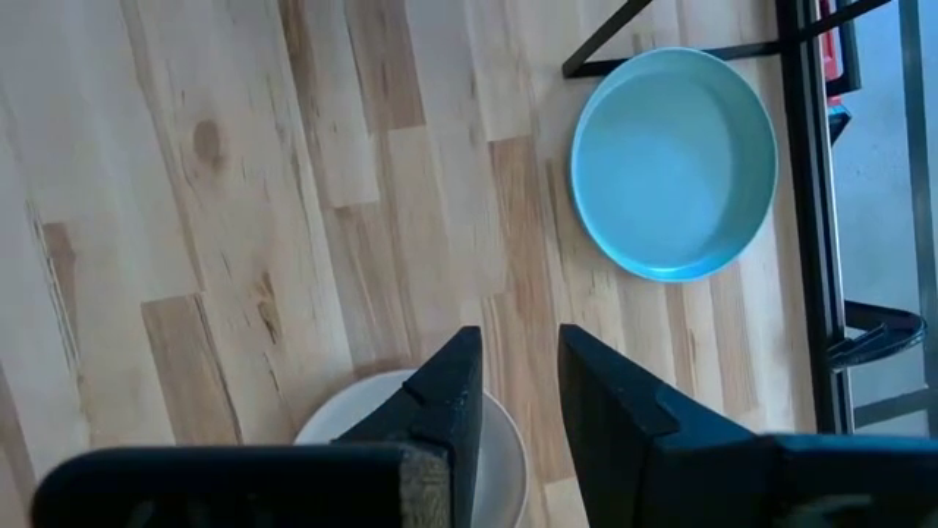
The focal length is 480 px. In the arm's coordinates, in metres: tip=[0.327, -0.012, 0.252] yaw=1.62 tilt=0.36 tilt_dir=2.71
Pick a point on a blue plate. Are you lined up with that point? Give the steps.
Blue plate: at (676, 154)
Where the gripper would land: (433, 275)
Gap right in the image ≈ 0.204 m
Gap up in the image ≈ 0.101 m
Image right, in the arm's axes = (cos(yaw), sin(yaw)) = (cos(1.62), sin(1.62)) = (-0.049, 0.999)
Image up, in the arm's axes = (-sin(yaw), cos(yaw)) = (-0.999, -0.049)
Move = gap right · image right + gap up · image up = 0.204 · (-0.049, 0.999) + 0.101 · (-0.999, -0.049) = (-0.111, 0.199) m
New position = tip + move = (0.327, -0.012) + (-0.111, 0.199) = (0.216, 0.187) m
Distance to move = √((-0.111)² + 0.199²) = 0.228 m
Lined up (within 0.02 m)? 0.228 ≥ 0.02, so no
